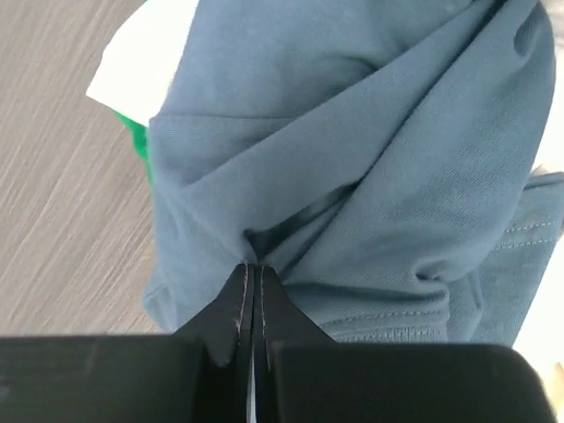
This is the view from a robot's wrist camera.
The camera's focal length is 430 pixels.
Q: Estimate the distance from the camera to the blue t-shirt seen at [370, 127]. Answer "can't see it" if you can't see it.
A: I'd estimate 16.0 cm.
Q: What is the depth value of the spot at pixel [459, 70]?
A: Maybe 16.2 cm.
Q: Which one is closer up, the spot at pixel [348, 37] or the spot at pixel [102, 166]?
A: The spot at pixel [348, 37] is nearer.
